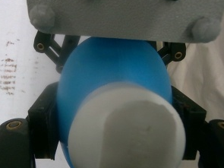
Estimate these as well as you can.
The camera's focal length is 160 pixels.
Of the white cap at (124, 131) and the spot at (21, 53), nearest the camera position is the white cap at (124, 131).
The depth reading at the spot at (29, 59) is 308 millimeters.
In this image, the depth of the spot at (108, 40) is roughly 82 millimeters.
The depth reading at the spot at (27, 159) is 50 millimeters.
